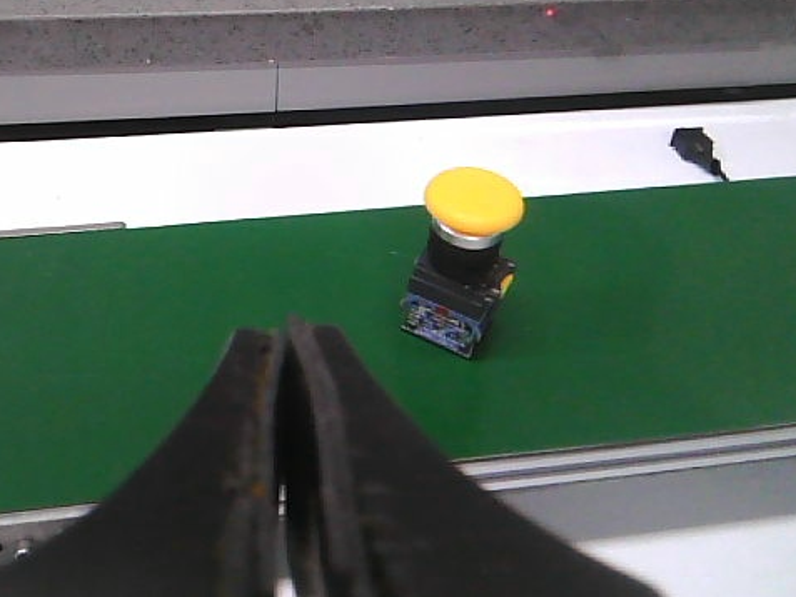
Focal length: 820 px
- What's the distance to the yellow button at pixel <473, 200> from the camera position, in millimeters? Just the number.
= 304
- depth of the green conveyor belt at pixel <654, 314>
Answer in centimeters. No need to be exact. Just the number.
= 37
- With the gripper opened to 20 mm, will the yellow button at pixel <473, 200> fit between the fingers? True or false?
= false
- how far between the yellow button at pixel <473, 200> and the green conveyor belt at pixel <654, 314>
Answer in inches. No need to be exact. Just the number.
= 5
